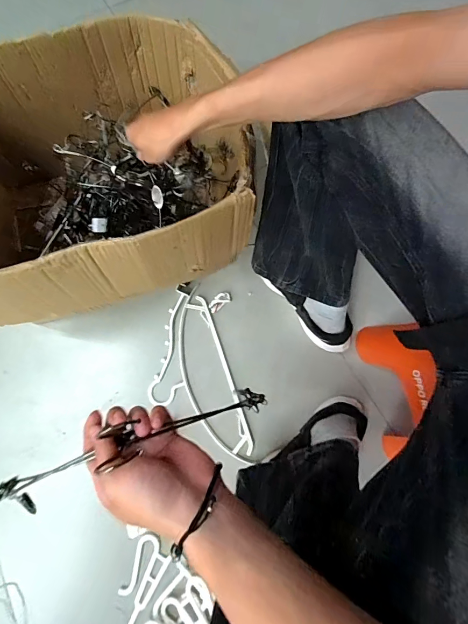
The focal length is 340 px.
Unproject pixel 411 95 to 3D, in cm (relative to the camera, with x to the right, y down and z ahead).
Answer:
(17.3, -21.6, 30.8)

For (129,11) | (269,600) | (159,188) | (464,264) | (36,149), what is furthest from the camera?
(129,11)

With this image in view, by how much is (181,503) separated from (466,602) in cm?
26.5

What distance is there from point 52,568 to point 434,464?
0.708m

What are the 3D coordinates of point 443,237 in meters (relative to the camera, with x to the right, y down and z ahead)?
(0.251, -0.100, 0.424)

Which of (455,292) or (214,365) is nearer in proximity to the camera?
(455,292)

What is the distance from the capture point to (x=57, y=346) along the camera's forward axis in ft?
2.541

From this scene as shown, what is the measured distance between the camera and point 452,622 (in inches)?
14.35

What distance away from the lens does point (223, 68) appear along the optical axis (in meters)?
0.506

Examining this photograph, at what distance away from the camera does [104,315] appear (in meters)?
0.793

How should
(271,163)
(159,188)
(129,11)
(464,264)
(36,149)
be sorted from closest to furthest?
1. (464,264)
2. (271,163)
3. (159,188)
4. (36,149)
5. (129,11)

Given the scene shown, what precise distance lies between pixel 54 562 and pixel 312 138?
874mm

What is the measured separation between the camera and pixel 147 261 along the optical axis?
50.5cm

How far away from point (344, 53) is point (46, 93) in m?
0.620

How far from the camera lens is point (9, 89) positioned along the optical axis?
0.554 meters

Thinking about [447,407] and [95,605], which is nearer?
[447,407]

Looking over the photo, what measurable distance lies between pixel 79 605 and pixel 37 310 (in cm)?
55.1

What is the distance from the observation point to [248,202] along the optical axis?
0.477 meters

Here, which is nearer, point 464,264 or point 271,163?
point 464,264

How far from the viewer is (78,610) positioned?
0.734 metres

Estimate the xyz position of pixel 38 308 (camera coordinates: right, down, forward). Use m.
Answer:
(-0.322, -0.017, 0.548)

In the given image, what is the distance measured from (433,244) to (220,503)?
0.365 metres

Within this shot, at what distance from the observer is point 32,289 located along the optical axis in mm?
481
